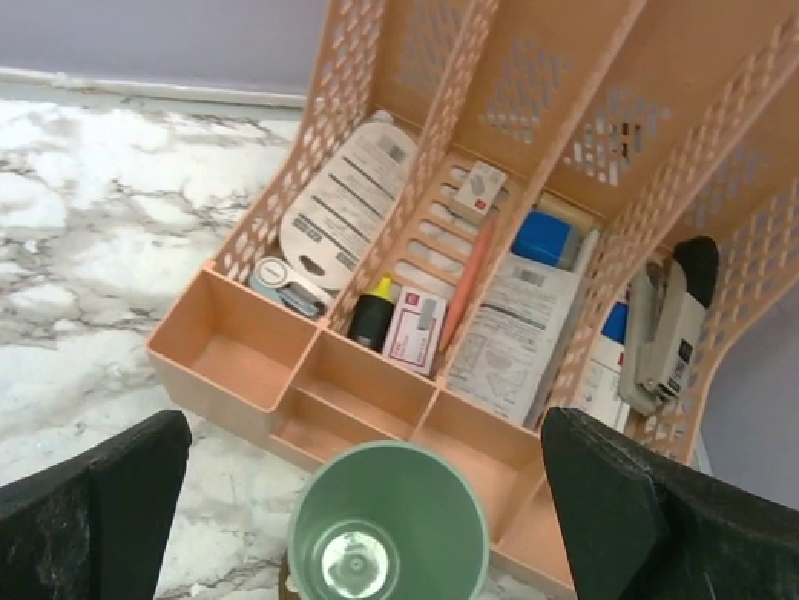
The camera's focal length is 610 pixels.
What distance is the peach desk organizer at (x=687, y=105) from the robot's fingertips? Use mm. Answer in JSON.
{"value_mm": 390}
What distance is the mint green cup from the robot's fingertips? Use mm. Answer in JSON.
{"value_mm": 251}
